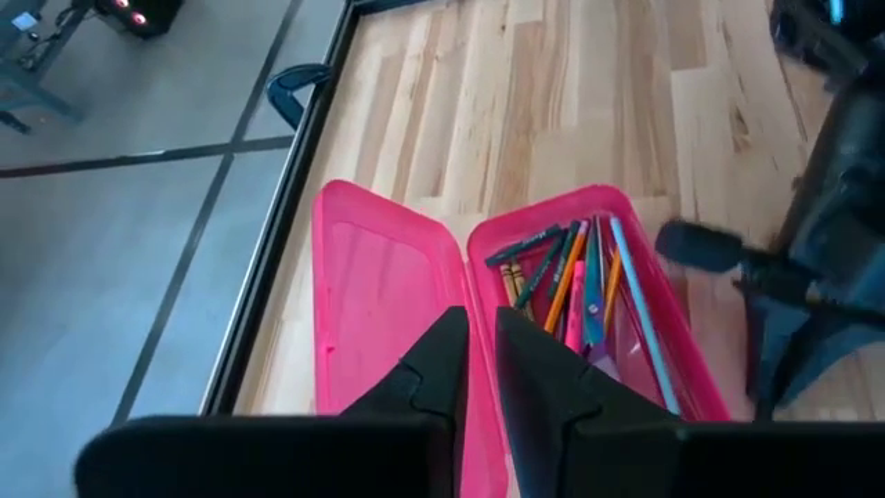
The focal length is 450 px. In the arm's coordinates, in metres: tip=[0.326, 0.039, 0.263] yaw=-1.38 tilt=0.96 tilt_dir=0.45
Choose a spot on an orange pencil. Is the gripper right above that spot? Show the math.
Orange pencil: at (585, 223)
Going straight down, the gripper lands at: (589, 466)
Offset right in the picture ≈ 0.030 m
Offset up in the picture ≈ 0.194 m
Picture right, in the arm's axes = (cos(yaw), sin(yaw)) = (cos(-1.38), sin(-1.38)) = (0.190, -0.982)
Picture up, in the arm's axes = (-sin(yaw), cos(yaw)) = (0.982, 0.190)
Move = offset right * picture right + offset up * picture up = 0.030 * (0.190, -0.982) + 0.194 * (0.982, 0.190) = (0.196, 0.007) m
New position = tip + move = (0.326, 0.039) + (0.196, 0.007) = (0.522, 0.046) m
Length of the move = sqrt(0.196^2 + 0.007^2) = 0.196 m
Lined up (within 0.02 m)? 0.196 >= 0.02, so no
